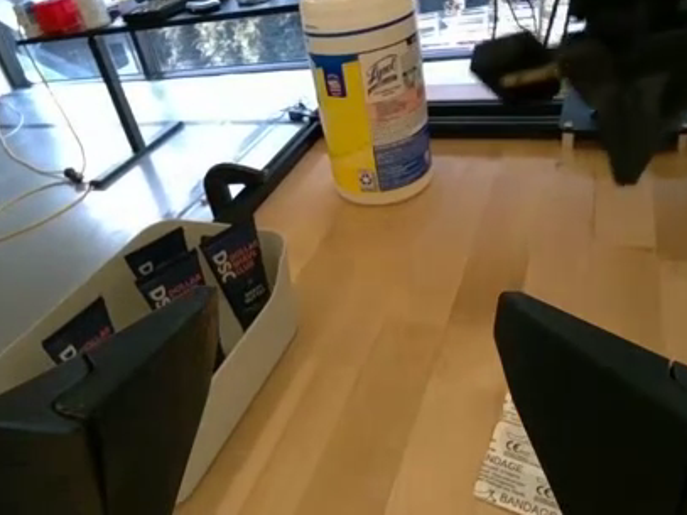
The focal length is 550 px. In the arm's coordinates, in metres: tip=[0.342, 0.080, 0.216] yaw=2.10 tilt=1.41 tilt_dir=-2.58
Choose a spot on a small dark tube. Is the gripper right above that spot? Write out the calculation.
Small dark tube: at (156, 254)
Going straight down, the gripper lands: below the image
Error right in the image ≈ -0.141 m
Error up in the image ≈ 0.244 m
Image right, in the arm's axes = (cos(yaw), sin(yaw)) = (cos(2.10), sin(2.10)) = (-0.505, 0.863)
Image up, in the arm's axes = (-sin(yaw), cos(yaw)) = (-0.863, -0.505)
Move = error right · image right + error up · image up = -0.141 · (-0.505, 0.863) + 0.244 · (-0.863, -0.505) = (-0.139, -0.245) m
New position = tip + move = (0.342, 0.080) + (-0.139, -0.245) = (0.203, -0.165) m
Distance to move = √((-0.139)² + (-0.245)²) = 0.282 m
Lined up (within 0.02 m)? 0.282 ≥ 0.02, so no
